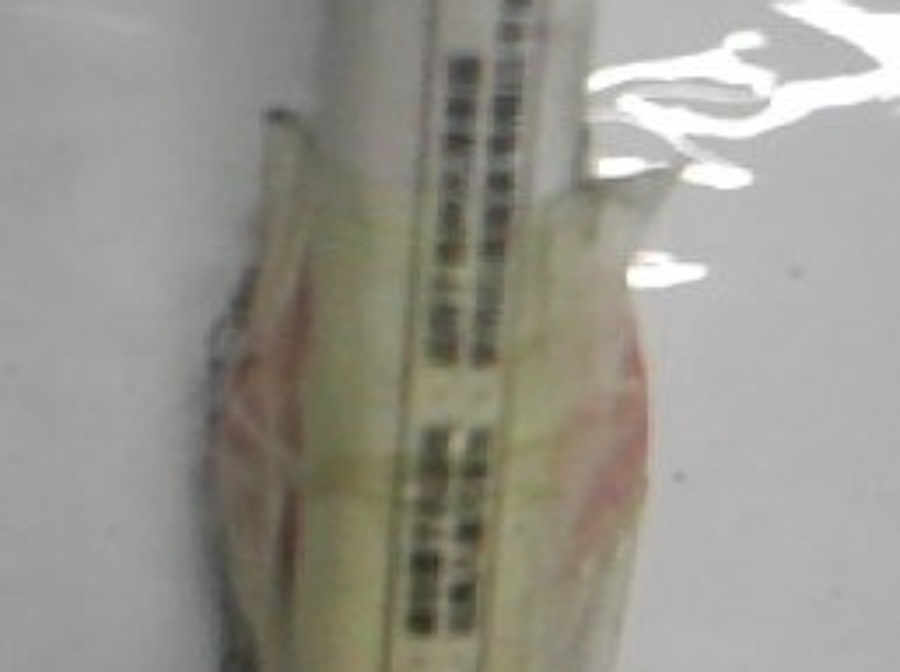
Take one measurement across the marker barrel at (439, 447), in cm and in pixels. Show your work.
True span ~ 1.4 cm
Opposite edges: (303, 436), (554, 458)
Span in the image = sqrt((554 - 303)**2 + (458 - 436)**2) = 252 px
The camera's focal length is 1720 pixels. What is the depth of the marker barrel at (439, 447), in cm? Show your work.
Depth = focal length * true span / span in the image = 1720 * 1.4 / 252 = 9.6 cm
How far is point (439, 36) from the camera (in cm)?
8.8
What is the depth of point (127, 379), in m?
0.120
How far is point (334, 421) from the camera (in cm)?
9.7
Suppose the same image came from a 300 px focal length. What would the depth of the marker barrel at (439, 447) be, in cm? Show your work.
Depth = focal length * true span / span in the image = 300 * 1.4 / 252 = 1.7 cm
